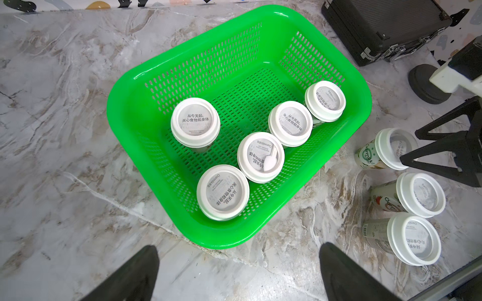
Is the green basket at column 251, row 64 to your left, gripper-wise? Answer yes or no.
Answer:
No
Determine the axial distance between the fingertips and the yogurt cup at column 194, row 119.
Answer:
Approx. 18cm
Along the approach axis only, how far from the fingertips to the green basket?
Answer:
Approx. 36cm
Q: lateral offset of the yogurt cup at column 194, row 119 from the end effector's fingertips.
Answer:
6cm left
